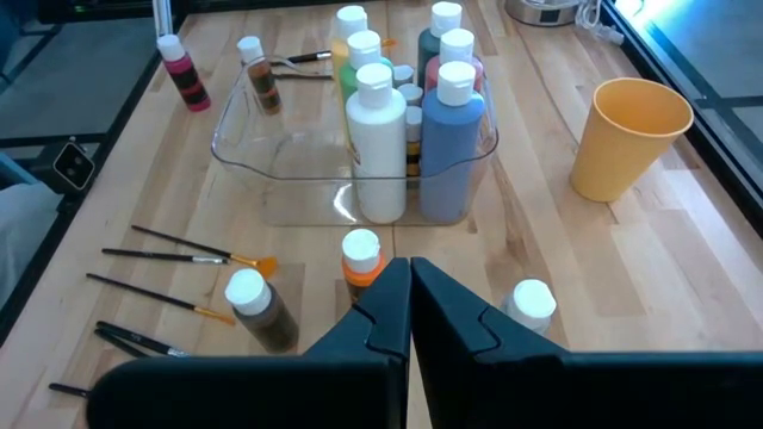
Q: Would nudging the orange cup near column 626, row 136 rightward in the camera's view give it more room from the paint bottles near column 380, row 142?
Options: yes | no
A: yes
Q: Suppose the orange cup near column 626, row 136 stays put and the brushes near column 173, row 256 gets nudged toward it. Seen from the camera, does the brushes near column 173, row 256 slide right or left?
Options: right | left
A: right
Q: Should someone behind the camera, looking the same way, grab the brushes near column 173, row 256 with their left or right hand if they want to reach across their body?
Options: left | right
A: right
